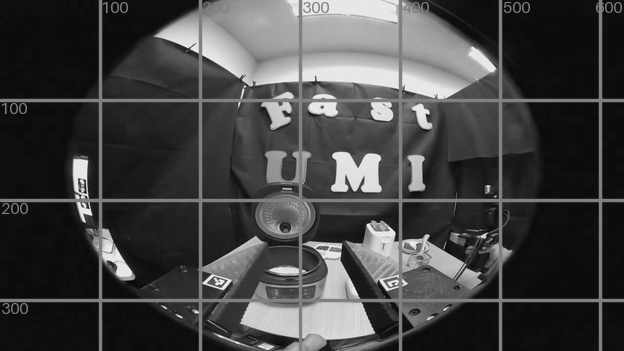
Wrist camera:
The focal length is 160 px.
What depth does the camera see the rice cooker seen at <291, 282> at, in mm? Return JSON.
{"estimate_mm": 279}

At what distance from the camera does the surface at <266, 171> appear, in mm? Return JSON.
{"estimate_mm": 1040}

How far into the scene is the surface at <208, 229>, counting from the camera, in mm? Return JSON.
{"estimate_mm": 792}

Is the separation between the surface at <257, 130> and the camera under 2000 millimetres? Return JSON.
{"estimate": true}

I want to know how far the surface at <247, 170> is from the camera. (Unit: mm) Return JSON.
{"estimate_mm": 1029}

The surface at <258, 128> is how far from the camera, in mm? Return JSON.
{"estimate_mm": 1081}

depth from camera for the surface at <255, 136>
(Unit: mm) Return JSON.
{"estimate_mm": 1069}

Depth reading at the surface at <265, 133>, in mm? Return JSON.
{"estimate_mm": 1079}

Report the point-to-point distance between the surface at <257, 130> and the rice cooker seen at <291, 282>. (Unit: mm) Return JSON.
{"estimate_mm": 1108}

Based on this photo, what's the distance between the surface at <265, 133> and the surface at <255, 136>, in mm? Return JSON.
{"estimate_mm": 81}

